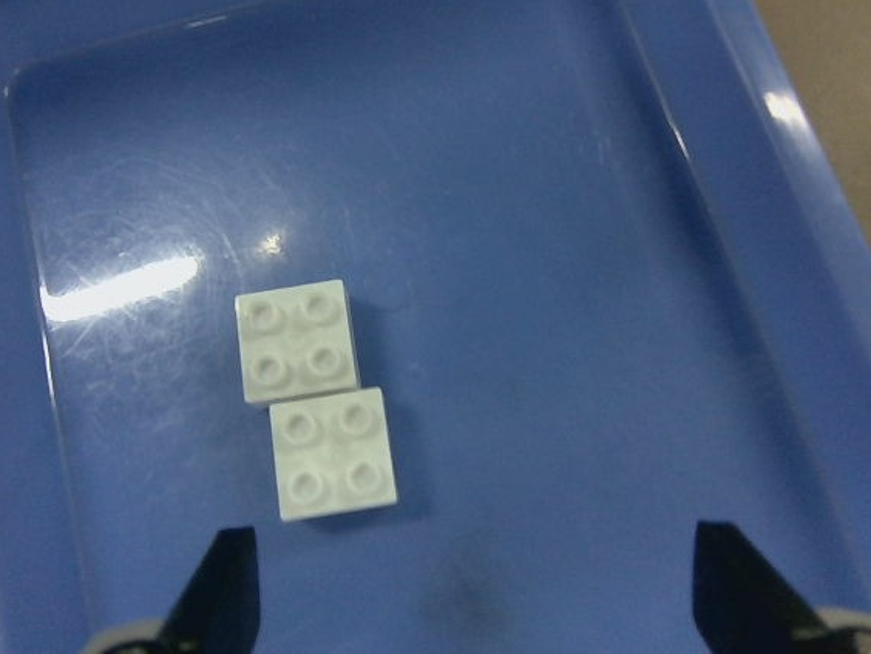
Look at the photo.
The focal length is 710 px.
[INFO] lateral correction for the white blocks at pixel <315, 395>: left
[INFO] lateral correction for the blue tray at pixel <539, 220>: right
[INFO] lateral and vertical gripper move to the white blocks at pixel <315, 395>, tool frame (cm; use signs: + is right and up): -4.1, 2.3
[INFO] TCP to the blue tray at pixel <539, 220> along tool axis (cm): 8.0
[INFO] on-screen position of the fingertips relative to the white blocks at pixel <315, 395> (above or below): below
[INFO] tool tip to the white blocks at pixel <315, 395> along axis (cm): 4.4
